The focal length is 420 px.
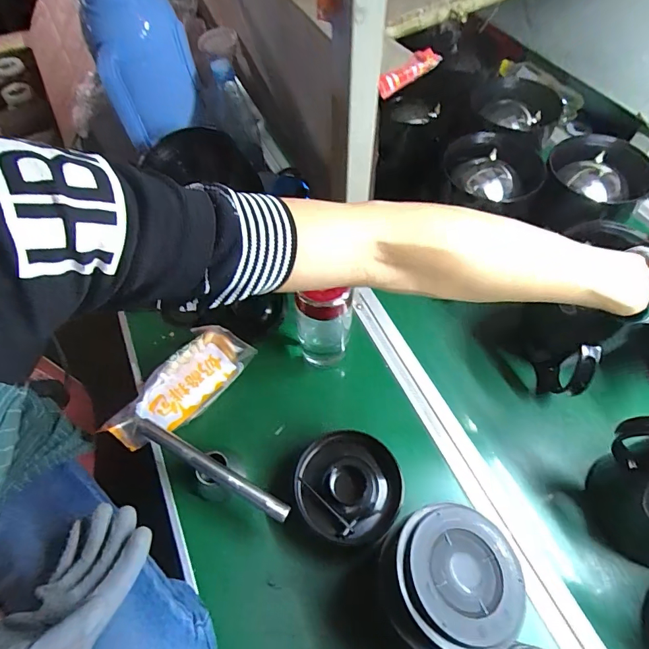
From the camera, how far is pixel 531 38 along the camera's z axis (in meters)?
0.895

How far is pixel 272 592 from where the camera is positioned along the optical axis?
46.1 cm

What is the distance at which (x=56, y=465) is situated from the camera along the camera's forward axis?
0.484 meters

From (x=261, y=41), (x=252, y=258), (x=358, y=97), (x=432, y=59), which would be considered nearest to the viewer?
(x=252, y=258)

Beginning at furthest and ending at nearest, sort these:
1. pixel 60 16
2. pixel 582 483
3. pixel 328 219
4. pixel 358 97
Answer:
pixel 60 16
pixel 582 483
pixel 358 97
pixel 328 219

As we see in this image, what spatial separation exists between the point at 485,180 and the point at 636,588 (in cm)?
51.5

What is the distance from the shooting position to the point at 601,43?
2.915 feet

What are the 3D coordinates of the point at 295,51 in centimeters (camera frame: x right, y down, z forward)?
(-3.7, -34.9, 53.4)

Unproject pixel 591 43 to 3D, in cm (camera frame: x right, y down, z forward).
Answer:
(57.0, -59.9, 89.1)

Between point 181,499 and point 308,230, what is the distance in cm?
40.6

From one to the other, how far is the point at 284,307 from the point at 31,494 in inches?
14.28

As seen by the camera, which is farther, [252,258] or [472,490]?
[472,490]

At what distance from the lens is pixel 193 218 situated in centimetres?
22.7

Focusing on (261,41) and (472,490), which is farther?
(261,41)

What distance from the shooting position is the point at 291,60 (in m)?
0.566

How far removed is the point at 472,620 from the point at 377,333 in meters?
0.350

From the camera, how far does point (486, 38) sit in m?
0.875

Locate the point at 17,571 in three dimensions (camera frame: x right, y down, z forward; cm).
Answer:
(-29.2, 23.5, 39.7)

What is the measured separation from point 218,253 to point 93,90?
2.005 feet

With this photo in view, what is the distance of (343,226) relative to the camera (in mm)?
287

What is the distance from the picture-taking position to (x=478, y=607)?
362 mm

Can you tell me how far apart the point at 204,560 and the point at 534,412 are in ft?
1.492

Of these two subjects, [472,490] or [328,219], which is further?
[472,490]
